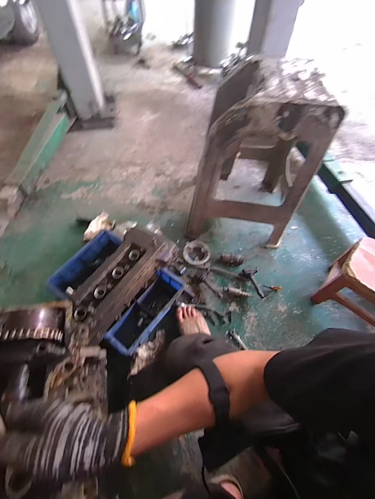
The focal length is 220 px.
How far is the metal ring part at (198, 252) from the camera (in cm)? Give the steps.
Opposite edges: (182, 254), (210, 254)
Real size ≈ 12.4 cm
Apparent size = 210 - 182 = 28 px
Distance from the camera = focal length · real size / apparent size = 220 · 12.4 / 28 = 97.4 cm
